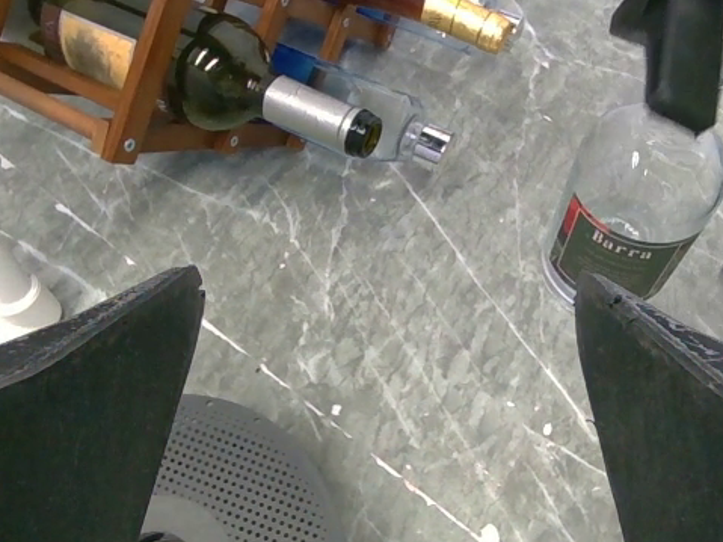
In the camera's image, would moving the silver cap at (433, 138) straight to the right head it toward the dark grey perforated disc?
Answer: no
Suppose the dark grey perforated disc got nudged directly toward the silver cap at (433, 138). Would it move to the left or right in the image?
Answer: right
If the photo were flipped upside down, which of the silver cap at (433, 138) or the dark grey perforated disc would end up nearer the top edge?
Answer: the dark grey perforated disc
